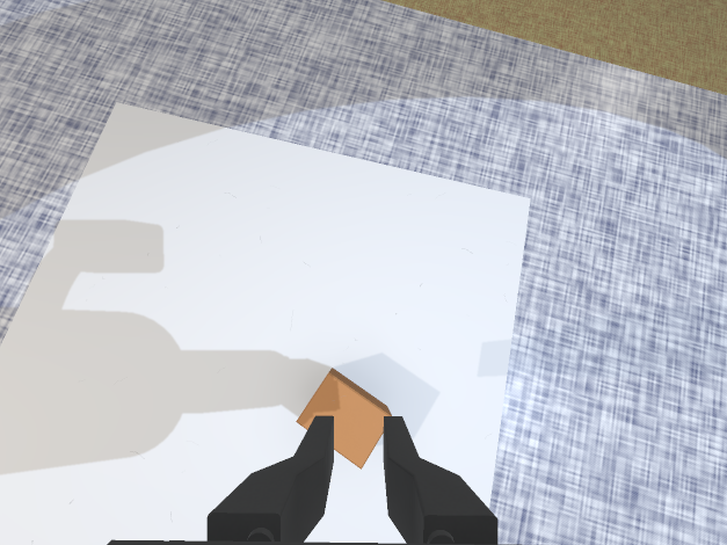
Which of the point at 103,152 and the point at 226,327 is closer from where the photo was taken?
the point at 226,327

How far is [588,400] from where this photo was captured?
0.196 meters

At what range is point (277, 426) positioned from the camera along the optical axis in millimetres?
186

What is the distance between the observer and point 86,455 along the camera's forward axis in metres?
0.180

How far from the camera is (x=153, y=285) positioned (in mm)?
202

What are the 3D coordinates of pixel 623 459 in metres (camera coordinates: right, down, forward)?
(0.160, 0.116, 0.189)

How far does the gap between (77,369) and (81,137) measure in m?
0.164

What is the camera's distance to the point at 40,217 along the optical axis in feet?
0.690

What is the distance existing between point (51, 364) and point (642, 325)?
0.382m

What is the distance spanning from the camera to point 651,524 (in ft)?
0.597

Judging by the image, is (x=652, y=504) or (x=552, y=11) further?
(x=552, y=11)

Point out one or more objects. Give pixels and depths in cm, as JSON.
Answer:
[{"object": "block", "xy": [349, 416], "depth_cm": 16.0}]

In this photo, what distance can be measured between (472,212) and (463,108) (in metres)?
0.087

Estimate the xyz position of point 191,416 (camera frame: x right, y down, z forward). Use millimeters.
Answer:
(-104, 87, 186)

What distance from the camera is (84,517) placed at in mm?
173

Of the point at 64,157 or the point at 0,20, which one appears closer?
the point at 64,157

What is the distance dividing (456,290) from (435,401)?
2.86 inches

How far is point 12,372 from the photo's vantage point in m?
0.188
